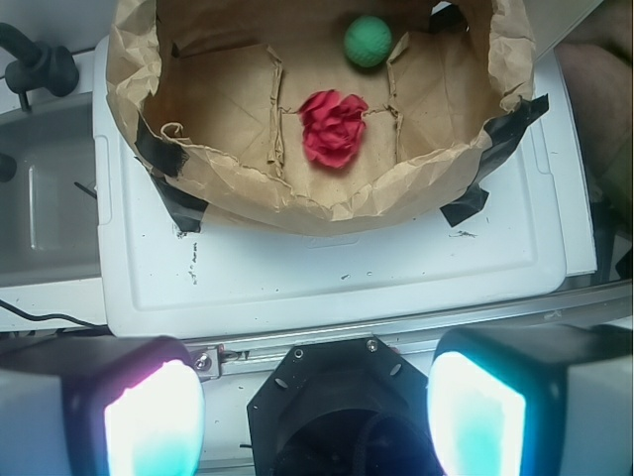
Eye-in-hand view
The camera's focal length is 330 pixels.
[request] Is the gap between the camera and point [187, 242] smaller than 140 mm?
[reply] no
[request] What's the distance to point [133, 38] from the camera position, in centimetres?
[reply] 18.4 cm
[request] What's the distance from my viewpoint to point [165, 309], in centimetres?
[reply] 28.5 cm
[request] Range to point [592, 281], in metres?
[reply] 0.284 m
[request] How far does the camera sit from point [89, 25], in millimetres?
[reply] 282 mm
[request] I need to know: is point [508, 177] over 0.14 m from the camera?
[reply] yes
